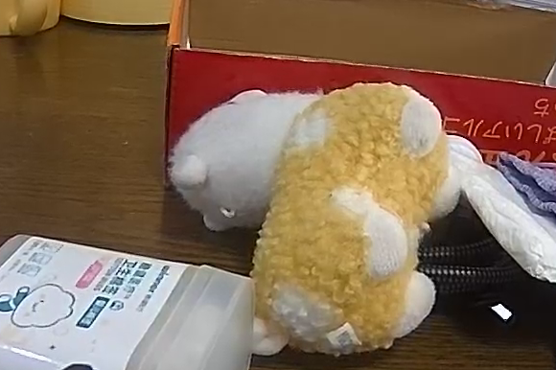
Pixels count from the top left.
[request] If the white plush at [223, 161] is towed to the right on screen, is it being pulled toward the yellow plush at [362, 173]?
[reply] yes
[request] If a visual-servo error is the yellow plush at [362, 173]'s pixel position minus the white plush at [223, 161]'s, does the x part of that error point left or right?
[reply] right
